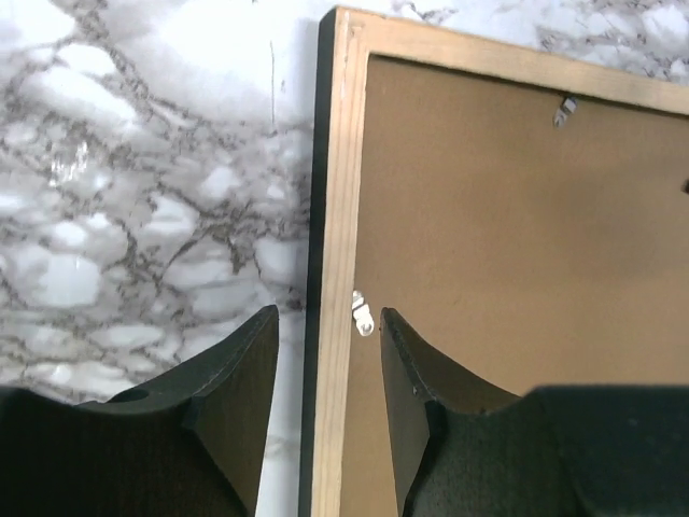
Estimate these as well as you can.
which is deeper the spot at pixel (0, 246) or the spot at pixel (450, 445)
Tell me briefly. The spot at pixel (0, 246) sits farther back.
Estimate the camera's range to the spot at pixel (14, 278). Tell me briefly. That's 0.153 meters.
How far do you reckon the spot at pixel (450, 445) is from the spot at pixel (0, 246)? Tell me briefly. Somewhere around 0.171 meters.
